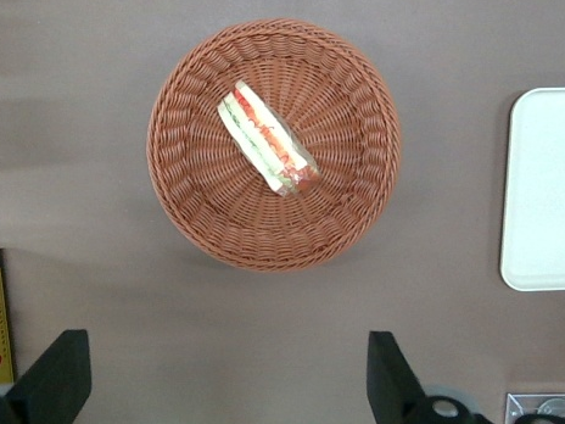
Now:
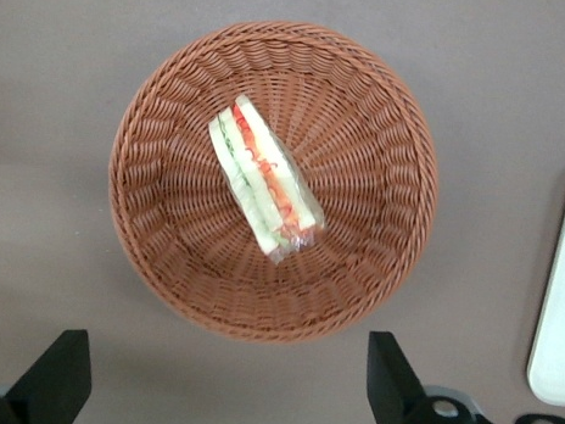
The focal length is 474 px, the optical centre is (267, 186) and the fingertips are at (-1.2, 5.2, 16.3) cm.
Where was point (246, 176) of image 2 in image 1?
[252, 139]
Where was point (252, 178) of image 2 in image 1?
[256, 140]
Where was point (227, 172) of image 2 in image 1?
[237, 139]
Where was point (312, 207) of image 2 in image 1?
[305, 156]
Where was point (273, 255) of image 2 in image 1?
[280, 192]
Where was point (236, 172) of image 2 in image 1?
[244, 138]
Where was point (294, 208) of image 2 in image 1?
[291, 156]
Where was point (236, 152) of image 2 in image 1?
[242, 124]
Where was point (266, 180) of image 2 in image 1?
[267, 140]
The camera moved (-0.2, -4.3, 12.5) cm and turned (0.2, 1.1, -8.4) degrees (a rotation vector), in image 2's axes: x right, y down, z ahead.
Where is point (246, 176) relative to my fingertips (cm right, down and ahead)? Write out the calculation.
In image 1: (252, 139)
Lens distortion: small
Corrected for the turn = (252, 139) rotated by (-0.2, -1.1, 8.4) degrees = (250, 138)
Shift in y = 138 - 176 = -38 px
Pixels from centre = 138 - 186 = -48 px
Depth = (focal length · move down - pixels from centre · move ahead) / shift = (474 · (-4.3) - (-48) · 12.5) / (-38) = (-2038.2 - (-600)) / (-38) = -1438.2 / (-38) = 37.8 cm
Right of the camera = (x - centre x) · depth / focal length = (246 - 267) · 37.8 / 474 = -1.7 cm
Down from the camera = (y - centre y) · depth / focal length = (176 - 186) · 37.8 / 474 = -0.8 cm
From the fingertips = (right, down, depth) - fingertips = (-1.7, -0.8, 37.8) - (-1.2, 5.2, 16.3) = (-0.5, -6.0, 21.5) cm
Would the fingertips close on that exact spot? no
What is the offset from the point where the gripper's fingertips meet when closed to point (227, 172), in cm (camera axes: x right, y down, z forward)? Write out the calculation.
In image 1: (237, 139)
Lens distortion: small
Corrected for the turn = (237, 139) rotated by (-0.2, -1.1, 8.4) degrees = (235, 136)
Shift in y = 136 - 172 = -36 px
Pixels from centre = 136 - 186 = -50 px
Depth = (focal length · move down - pixels from centre · move ahead) / shift = (474 · (-4.3) - (-50) · 12.5) / (-36) = (-2038.2 - (-625)) / (-36) = -1413.2 / (-36) = 39.3 cm
Right of the camera = (x - centre x) · depth / focal length = (227 - 267) · 39.3 / 474 = -3.3 cm
Down from the camera = (y - centre y) · depth / focal length = (172 - 186) · 39.3 / 474 = -1.2 cm
From the fingertips = (right, down, depth) - fingertips = (-3.3, -1.2, 39.3) - (-1.2, 5.2, 16.3) = (-2.1, -6.4, 23.0) cm
Would the fingertips close on that exact spot? no
